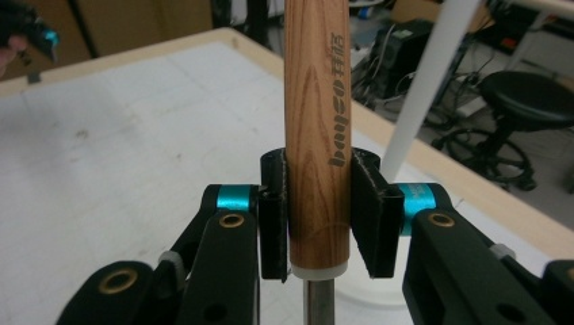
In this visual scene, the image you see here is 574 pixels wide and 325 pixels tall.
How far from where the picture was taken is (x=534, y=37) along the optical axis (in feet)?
4.923

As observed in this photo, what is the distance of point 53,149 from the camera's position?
1.321 feet

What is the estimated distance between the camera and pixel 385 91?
164.6 centimetres

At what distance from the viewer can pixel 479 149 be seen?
4.034ft

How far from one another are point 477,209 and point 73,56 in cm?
196.7

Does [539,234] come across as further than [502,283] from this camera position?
Yes

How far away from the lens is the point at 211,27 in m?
1.981

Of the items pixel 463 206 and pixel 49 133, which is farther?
pixel 49 133

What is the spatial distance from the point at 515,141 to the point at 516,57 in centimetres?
47.1

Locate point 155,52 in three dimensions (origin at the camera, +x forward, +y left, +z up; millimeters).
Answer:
(644, 289, 242)

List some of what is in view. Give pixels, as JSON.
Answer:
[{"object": "brown wooden handle", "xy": [316, 136]}]

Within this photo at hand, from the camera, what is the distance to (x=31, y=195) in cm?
34.6

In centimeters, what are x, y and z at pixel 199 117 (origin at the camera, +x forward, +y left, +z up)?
(47.1, 13.9, 7.2)

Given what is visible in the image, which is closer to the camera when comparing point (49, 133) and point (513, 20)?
point (49, 133)

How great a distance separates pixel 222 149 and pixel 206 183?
6.6cm

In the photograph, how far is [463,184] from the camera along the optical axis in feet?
1.248

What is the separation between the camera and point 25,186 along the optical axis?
0.355 metres

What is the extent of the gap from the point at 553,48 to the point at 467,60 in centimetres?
64.7
